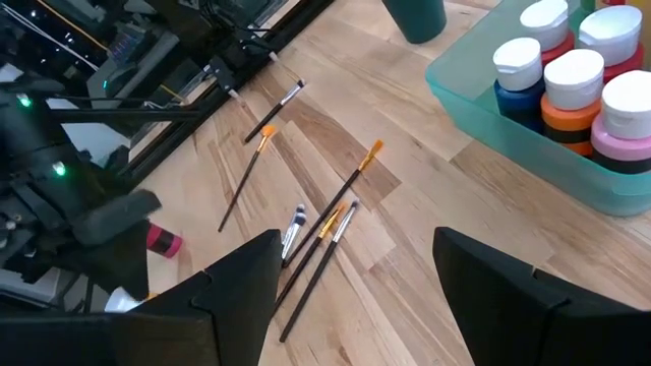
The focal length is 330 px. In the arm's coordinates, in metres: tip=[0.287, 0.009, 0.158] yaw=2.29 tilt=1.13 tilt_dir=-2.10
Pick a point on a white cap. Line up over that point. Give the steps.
White cap: pixel (516, 56)
Where the gripper would land: (490, 340)
Error right in the picture ≈ 0.080 m
Error up in the picture ≈ 0.135 m
Picture right, in the arm's axes = (cos(yaw), sin(yaw)) = (cos(2.29), sin(2.29)) = (-0.659, 0.752)
Picture up, in the arm's axes = (-sin(yaw), cos(yaw)) = (-0.752, -0.659)
Move = error right × picture right + error up × picture up = 0.080 × (-0.659, 0.752) + 0.135 × (-0.752, -0.659) = (-0.154, -0.029) m
Goal = tip + move = (0.287, 0.009) + (-0.154, -0.029) = (0.133, -0.020) m
Distance to move = √((-0.154)² + (-0.029)²) = 0.157 m
Lined up already (within 0.02 m)? 0.157 ≥ 0.02, so no
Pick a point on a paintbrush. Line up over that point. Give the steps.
Paintbrush: pixel (268, 131)
Where the gripper would land: (490, 340)
Error right in the picture ≈ -0.234 m
Error up in the picture ≈ 0.330 m
Picture right, in the arm's axes = (cos(yaw), sin(yaw)) = (cos(2.29), sin(2.29)) = (-0.659, 0.752)
Picture up, in the arm's axes = (-sin(yaw), cos(yaw)) = (-0.752, -0.659)
Move = error right × picture right + error up × picture up = -0.234 × (-0.659, 0.752) + 0.330 × (-0.752, -0.659) = (-0.094, -0.393) m
Goal = tip + move = (0.287, 0.009) + (-0.094, -0.393) = (0.193, -0.384) m
Distance to move = √((-0.094)² + (-0.393)²) = 0.404 m
Lined up already (within 0.02 m)? 0.404 ≥ 0.02, so no
